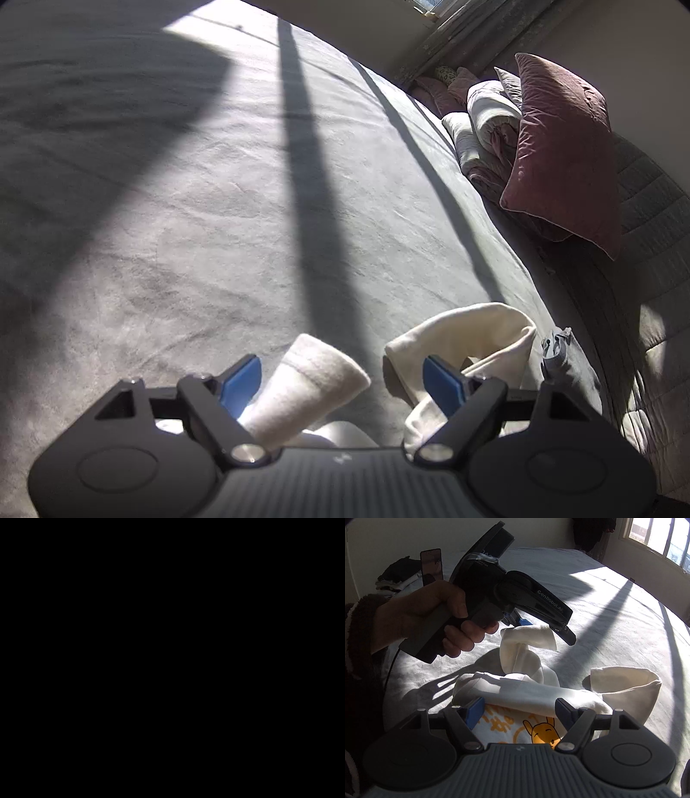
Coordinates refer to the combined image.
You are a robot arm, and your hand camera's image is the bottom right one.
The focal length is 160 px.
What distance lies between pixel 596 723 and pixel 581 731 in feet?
0.07

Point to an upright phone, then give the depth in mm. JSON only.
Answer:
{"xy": [431, 563], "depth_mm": 395}

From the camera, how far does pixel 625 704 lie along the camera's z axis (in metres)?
0.21

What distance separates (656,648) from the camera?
1.298 feet

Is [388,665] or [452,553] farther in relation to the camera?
[452,553]

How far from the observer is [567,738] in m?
0.06

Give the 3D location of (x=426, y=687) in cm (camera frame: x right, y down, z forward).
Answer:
(-15.2, 4.3, 22.7)

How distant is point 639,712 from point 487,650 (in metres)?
0.28

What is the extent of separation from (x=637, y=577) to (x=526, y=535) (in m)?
1.64

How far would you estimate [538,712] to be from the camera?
0.529ft

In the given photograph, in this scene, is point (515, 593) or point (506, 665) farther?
point (506, 665)

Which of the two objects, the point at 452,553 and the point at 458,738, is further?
the point at 452,553

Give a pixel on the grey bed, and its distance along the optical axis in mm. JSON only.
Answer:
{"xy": [603, 614], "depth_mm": 462}

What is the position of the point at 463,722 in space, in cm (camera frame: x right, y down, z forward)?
(-2.9, 3.1, 7.4)

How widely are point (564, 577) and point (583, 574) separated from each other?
21.1cm

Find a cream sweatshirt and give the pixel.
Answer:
(528,690)

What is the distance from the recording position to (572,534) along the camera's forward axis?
1.72 m

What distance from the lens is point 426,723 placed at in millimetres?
67

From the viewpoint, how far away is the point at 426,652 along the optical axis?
0.536 feet

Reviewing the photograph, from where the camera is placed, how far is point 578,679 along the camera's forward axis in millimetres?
279
